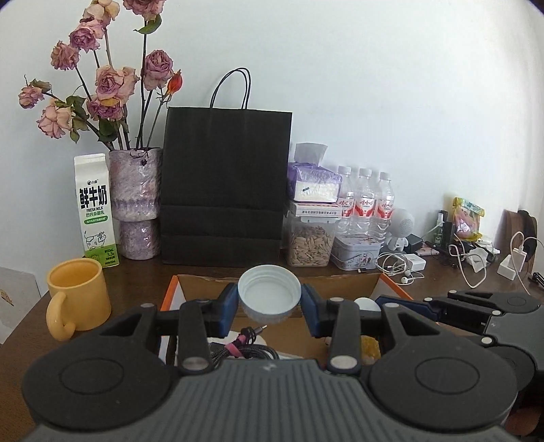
distance camera to the point at [149, 342] = 71 millimetres
farther item, the point at [432, 150] vs the point at [250, 322] = The point at [432, 150]
true distance the point at [432, 150] to the point at [119, 131] = 854 millimetres
